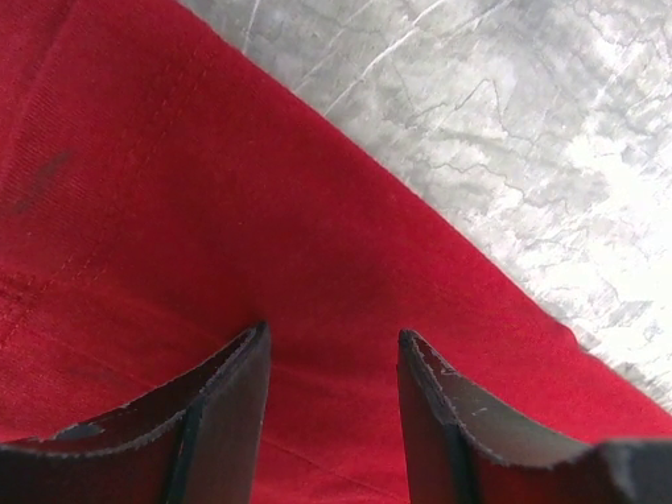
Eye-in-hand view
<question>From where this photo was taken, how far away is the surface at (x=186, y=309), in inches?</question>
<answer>It's 5.8in away.</answer>
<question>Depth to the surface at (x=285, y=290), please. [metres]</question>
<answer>The camera is 0.153m from the surface at (x=285, y=290).</answer>
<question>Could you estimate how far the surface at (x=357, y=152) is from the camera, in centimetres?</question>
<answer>13.8cm, roughly.</answer>
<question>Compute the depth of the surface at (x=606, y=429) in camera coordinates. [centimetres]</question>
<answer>Roughly 22.3cm.</answer>
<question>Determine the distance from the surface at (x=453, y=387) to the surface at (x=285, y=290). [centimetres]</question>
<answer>roughly 6.9cm</answer>
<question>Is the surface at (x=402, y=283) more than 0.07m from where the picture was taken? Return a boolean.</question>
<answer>True</answer>
